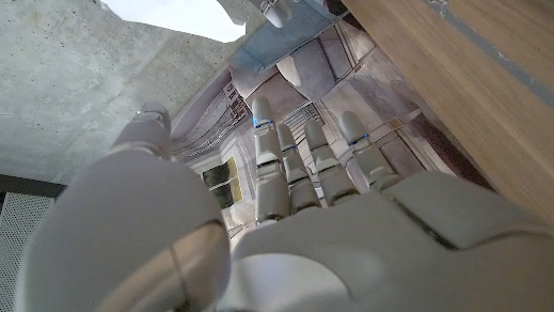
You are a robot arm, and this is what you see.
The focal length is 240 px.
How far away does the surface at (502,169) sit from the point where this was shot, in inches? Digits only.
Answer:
14.9
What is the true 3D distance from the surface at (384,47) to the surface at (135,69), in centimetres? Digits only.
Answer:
85.3
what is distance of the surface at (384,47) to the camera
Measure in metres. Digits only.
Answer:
0.563
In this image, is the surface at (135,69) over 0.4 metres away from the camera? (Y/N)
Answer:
Y
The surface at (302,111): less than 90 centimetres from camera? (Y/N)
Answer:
Y
